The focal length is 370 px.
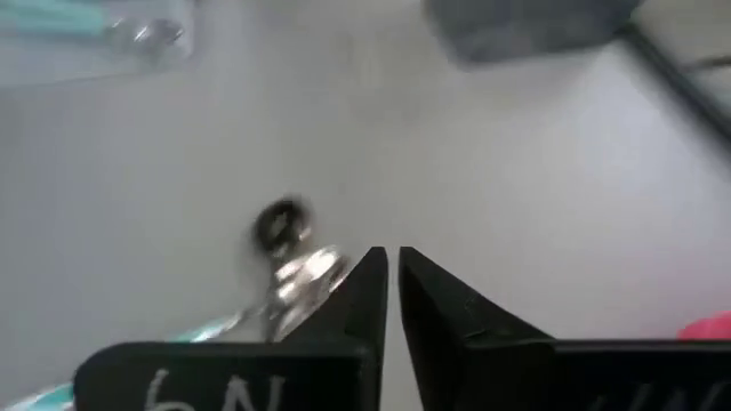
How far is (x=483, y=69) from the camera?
0.36 m

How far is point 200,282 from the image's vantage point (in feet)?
0.79

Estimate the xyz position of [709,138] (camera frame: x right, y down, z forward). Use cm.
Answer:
(30.5, -5.5, 32.0)

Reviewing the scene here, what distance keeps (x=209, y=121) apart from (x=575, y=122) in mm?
320

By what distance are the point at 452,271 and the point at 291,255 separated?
0.11 m

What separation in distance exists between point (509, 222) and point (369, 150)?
0.12 metres

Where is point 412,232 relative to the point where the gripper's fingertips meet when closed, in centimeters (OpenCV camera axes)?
(2.5, 0.4, 15.7)

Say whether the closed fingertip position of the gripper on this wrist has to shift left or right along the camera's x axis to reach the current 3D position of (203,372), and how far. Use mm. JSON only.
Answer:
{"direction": "left", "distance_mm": 25}

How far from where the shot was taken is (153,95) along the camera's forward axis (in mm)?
330

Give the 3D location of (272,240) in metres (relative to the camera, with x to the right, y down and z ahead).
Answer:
(-0.062, 0.027, 0.255)

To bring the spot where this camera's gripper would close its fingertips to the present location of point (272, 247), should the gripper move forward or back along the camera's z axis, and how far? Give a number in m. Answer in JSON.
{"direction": "forward", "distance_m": 0.144}

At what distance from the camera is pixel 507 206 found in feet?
0.92

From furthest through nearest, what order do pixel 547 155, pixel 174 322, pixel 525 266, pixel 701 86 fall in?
pixel 701 86, pixel 547 155, pixel 525 266, pixel 174 322

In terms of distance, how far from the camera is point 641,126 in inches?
12.85

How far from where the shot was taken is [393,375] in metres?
0.22

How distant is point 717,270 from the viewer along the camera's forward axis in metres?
0.26

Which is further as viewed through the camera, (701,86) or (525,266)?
(701,86)

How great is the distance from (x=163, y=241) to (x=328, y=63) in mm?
218

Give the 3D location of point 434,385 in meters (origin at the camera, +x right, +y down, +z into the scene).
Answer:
(0.015, 0.037, 0.075)

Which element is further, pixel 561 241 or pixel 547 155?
pixel 547 155

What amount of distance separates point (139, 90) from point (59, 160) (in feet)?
0.29

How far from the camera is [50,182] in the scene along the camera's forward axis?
27.9cm

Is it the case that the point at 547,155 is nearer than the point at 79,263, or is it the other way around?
the point at 79,263

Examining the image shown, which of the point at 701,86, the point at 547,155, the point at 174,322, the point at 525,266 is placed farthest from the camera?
the point at 701,86

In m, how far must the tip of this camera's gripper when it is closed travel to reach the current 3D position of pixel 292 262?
0.15

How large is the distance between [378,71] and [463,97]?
0.275ft

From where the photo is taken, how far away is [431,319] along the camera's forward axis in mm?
75
